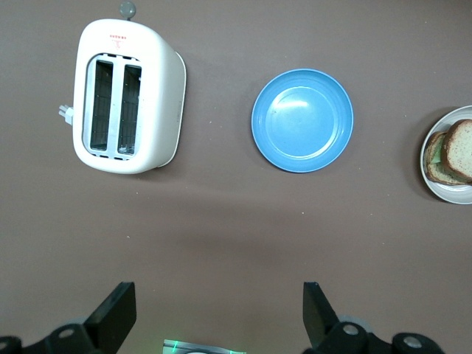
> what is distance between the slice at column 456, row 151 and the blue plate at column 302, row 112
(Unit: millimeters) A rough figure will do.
Estimated: 287 millimeters.
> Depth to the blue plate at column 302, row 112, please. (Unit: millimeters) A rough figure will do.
564 millimeters, roughly.
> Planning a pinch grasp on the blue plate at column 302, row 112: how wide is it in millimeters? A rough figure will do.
Just about 197 millimeters.
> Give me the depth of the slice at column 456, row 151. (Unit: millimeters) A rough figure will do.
About 518 millimeters.
